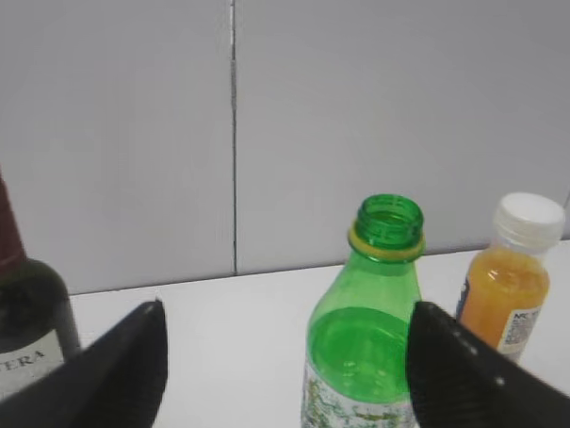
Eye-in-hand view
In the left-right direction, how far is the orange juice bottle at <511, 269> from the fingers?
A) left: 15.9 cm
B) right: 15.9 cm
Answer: B
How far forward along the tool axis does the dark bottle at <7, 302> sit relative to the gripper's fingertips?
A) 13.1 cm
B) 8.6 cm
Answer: A
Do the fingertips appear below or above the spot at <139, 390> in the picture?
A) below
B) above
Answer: B
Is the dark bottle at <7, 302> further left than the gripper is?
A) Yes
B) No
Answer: A
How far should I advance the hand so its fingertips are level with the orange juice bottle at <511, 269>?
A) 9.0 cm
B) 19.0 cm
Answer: B
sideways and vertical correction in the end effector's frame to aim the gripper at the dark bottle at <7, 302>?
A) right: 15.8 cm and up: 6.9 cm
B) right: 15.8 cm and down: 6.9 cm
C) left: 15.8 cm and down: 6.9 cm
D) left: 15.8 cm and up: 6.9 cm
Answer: C
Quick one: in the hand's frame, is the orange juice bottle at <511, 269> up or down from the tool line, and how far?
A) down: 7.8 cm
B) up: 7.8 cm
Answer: A
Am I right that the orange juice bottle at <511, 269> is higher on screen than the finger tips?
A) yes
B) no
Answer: A
